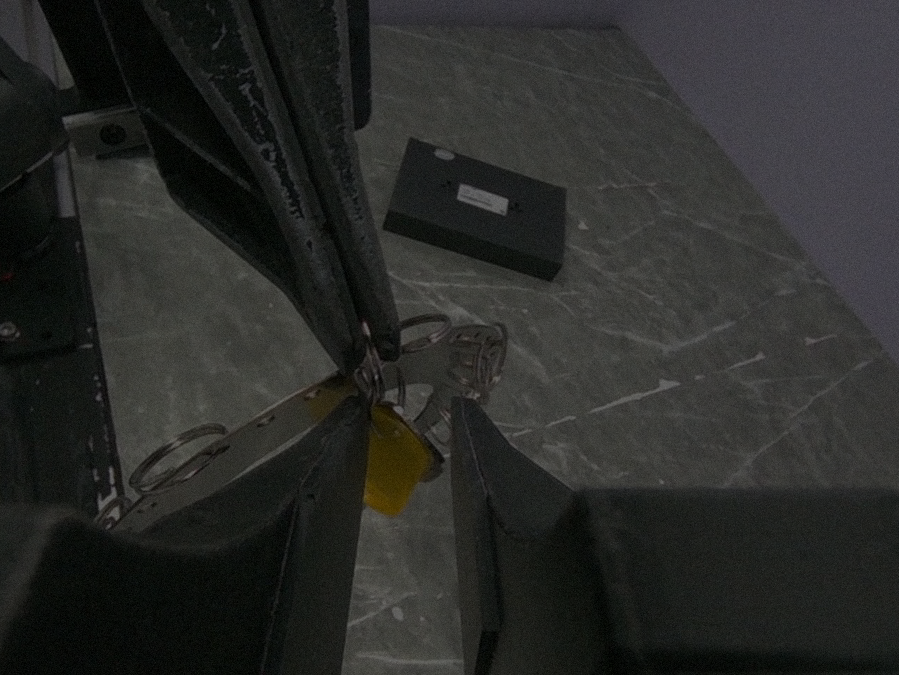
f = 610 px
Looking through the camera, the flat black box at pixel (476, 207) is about 54.0 cm away.
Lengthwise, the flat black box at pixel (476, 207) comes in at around 15.7 cm.
